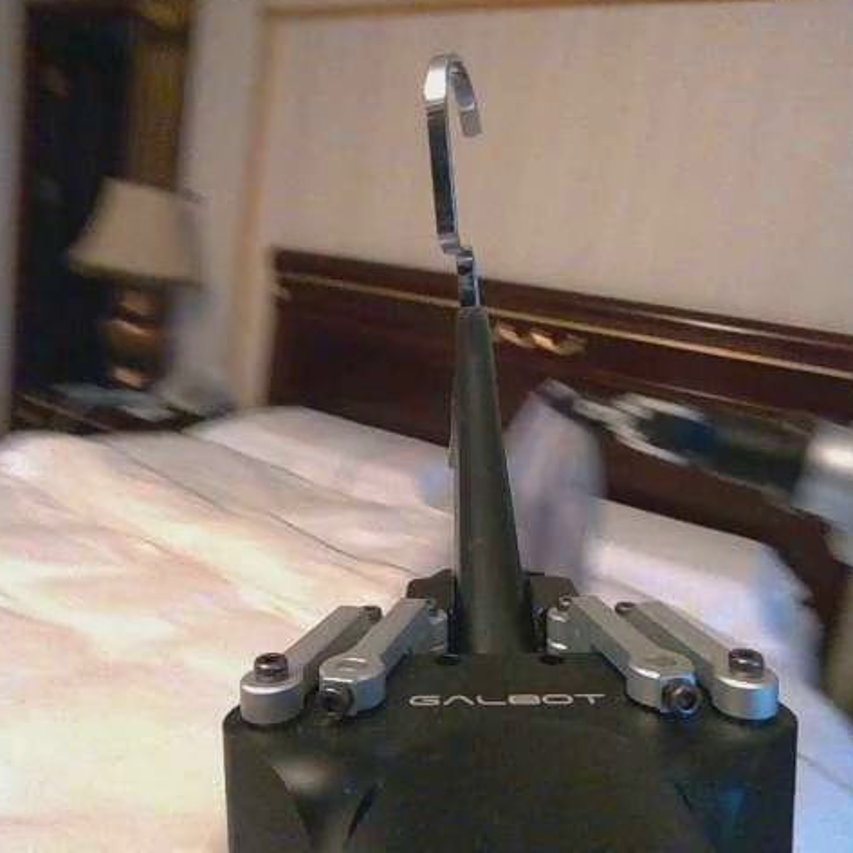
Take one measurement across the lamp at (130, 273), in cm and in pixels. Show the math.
Actual span ≈ 58.8 cm
Endpoints: (104, 340), (164, 189)
Span in the image = √((164 − 104)² + (340 − 189)²) = 162 px
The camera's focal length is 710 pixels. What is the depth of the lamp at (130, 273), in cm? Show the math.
Depth = focal length × actual span / span in the image = 710 × 58.8 / 162 = 257.7 cm
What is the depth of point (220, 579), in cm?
120.0
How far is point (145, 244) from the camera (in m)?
2.43
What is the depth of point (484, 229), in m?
2.13
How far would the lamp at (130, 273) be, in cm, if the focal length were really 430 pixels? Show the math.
Depth = focal length × actual span / span in the image = 430 × 58.8 / 162 = 156.1 cm
